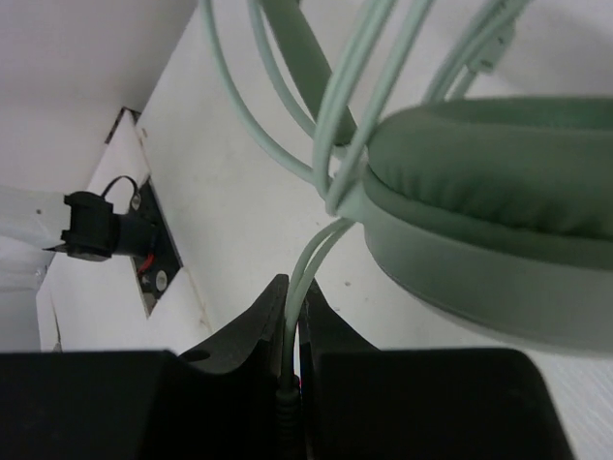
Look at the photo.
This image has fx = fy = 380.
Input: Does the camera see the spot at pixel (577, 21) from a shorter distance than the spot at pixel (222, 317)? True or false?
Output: true
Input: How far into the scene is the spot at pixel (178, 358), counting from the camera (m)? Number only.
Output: 0.034
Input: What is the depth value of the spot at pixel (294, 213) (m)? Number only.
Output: 0.409
